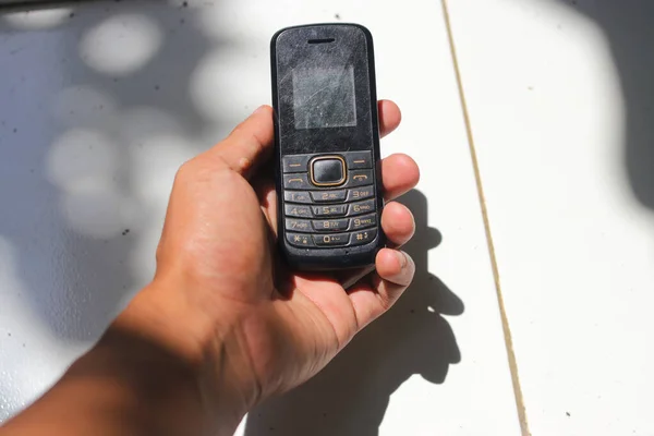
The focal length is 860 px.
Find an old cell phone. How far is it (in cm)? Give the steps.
Position in the image: (327, 147)
Endpoints: (321, 25), (331, 269)
Apparent span = sqrt((331 - 321)^2 + (269 - 25)^2) = 244 px
True span: about 10.8 cm
Distance from the camera = focal length * true span / apparent span = 860 * 10.8 / 244 = 38.1 cm
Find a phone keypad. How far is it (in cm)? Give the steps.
Position in the image: (329, 201)
Endpoints: (298, 155), (360, 244)
Apparent span = sqrt((360 - 298)^2 + (244 - 155)^2) = 108 px
True span: about 4.8 cm
Distance from the camera = focal length * true span / apparent span = 860 * 4.8 / 108 = 38.2 cm
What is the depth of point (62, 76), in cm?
45.3
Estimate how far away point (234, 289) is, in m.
0.355
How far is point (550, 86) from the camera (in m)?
0.436
